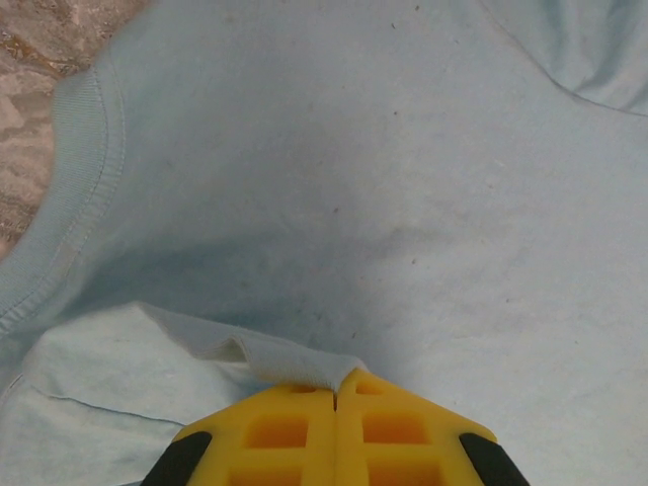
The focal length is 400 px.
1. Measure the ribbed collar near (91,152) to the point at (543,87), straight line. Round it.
Around 0.23 metres, point to point.
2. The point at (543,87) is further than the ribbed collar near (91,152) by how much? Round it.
Roughly 0.04 metres farther from the camera.
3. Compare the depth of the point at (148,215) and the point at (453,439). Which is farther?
The more distant is the point at (148,215).
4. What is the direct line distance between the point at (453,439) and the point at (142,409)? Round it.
It comes to 0.17 metres.
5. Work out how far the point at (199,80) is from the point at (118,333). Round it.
Somewhere around 0.12 metres.
